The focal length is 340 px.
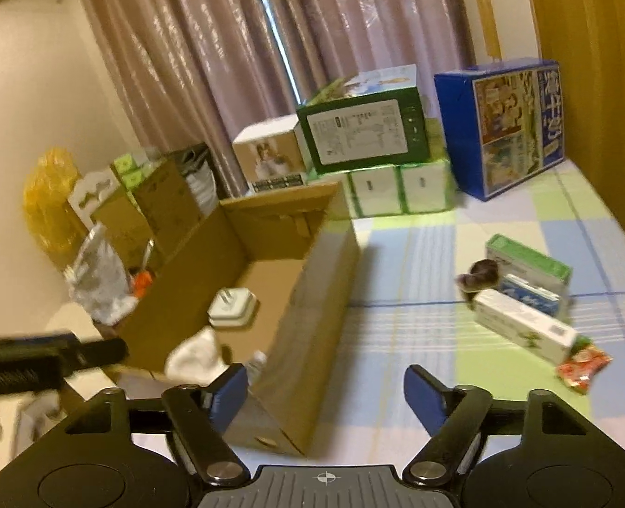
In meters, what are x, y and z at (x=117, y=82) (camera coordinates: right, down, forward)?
(-1.145, -1.039, 1.631)

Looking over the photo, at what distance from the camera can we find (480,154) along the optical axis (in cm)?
51.9

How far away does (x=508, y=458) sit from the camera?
0.051 metres

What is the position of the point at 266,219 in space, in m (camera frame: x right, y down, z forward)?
(-0.074, -0.056, 0.558)

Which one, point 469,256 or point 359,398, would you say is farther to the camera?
point 469,256

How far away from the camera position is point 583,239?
416 millimetres

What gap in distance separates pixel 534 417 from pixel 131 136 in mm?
2281

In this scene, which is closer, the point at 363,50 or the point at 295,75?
the point at 363,50

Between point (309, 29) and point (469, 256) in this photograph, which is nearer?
point (469, 256)

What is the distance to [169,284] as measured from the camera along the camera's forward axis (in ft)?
1.452

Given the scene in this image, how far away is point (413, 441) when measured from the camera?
0.944ft

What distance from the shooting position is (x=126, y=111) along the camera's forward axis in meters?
1.743

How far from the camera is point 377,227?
23.64 inches

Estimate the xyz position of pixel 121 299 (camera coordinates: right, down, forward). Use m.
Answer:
(-0.701, 0.150, 1.126)

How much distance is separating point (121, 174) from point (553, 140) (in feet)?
5.475

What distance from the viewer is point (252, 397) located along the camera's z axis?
23.6cm

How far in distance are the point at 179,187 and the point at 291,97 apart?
66.8 cm

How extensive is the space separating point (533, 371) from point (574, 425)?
1.007 ft

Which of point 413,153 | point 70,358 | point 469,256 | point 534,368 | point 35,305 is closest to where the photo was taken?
point 70,358

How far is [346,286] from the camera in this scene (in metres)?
0.467

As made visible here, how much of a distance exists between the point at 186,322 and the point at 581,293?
1.781ft

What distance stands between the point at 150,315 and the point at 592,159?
3.147ft

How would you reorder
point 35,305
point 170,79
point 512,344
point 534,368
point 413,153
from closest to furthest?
point 534,368, point 512,344, point 413,153, point 35,305, point 170,79
